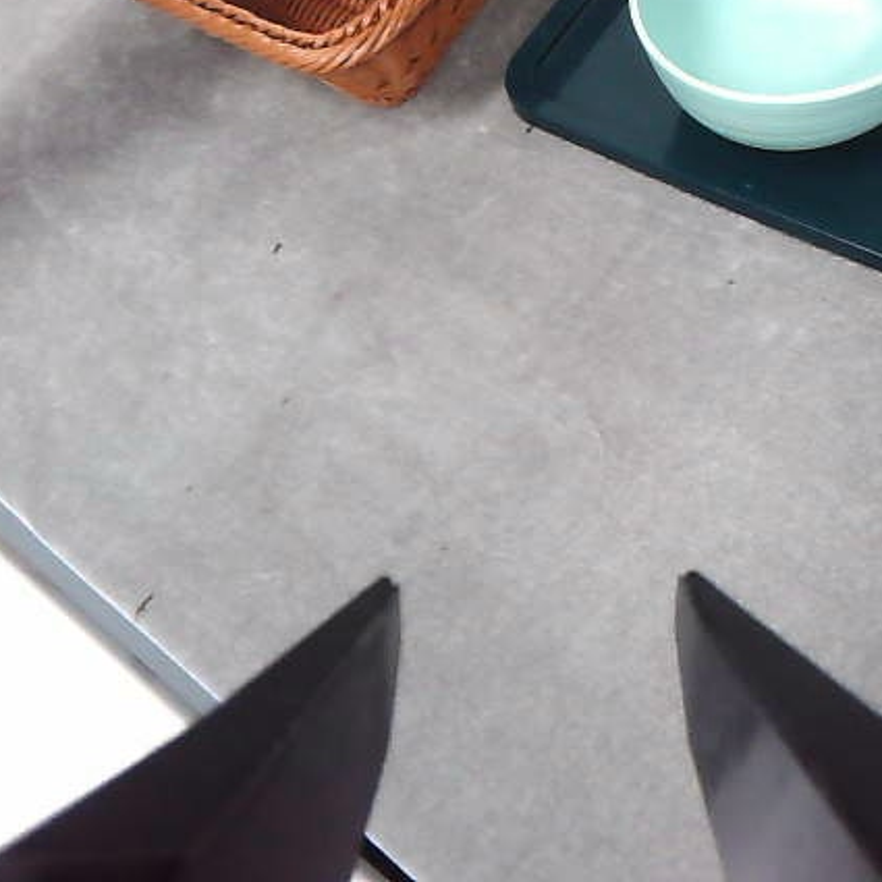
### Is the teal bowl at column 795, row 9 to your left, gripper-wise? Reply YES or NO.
NO

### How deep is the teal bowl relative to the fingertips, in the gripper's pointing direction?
0.307 m

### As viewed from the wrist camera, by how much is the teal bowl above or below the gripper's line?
up 0.075 m

